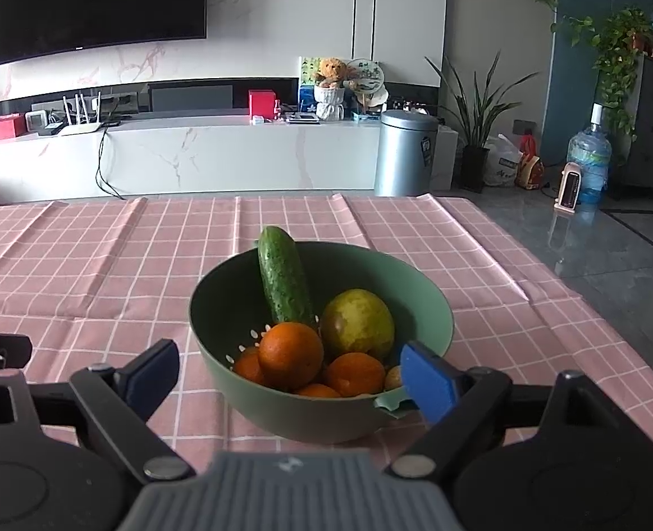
### Which sits in front relative to the camera, the point at (475,165) or the point at (108,450)?
a) the point at (475,165) b) the point at (108,450)
b

### Work out whether the point at (567,348) or the point at (30,188) is the more distant one.
a) the point at (30,188) b) the point at (567,348)
a

### What is the distance between the camera and the point at (421,394)?
a) 2.2 inches b) 4.6 inches c) 21.0 inches d) 9.8 inches
b

### Of the two, the point at (31,21) and the point at (81,353), which is closest to the camera?
a) the point at (31,21) b) the point at (81,353)
b

### How far off is the point at (567,348) from the point at (31,21)?
a) 142.5 inches b) 87.4 inches
b

### In three-dimensional space, how far apart are the point at (30,188) and the point at (108,450)?
a) 81.4 inches b) 363.6 inches c) 768.6 inches d) 172.1 inches
a

